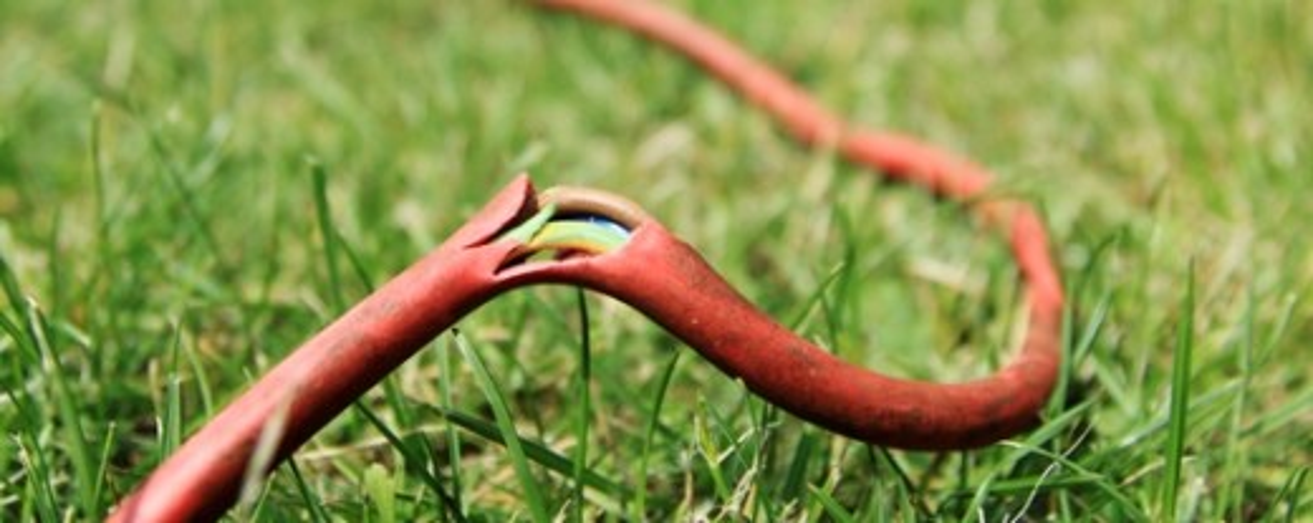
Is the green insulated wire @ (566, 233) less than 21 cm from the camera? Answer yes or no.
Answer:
no
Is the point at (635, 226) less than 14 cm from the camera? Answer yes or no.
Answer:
no
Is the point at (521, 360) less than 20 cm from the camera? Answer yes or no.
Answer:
no
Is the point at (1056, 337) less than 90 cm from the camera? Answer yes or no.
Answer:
yes
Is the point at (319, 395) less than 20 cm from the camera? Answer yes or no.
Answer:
no
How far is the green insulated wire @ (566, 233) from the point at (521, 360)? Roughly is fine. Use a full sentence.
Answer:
Between the green insulated wire @ (566, 233) and the point at (521, 360), the distance is 9 cm.
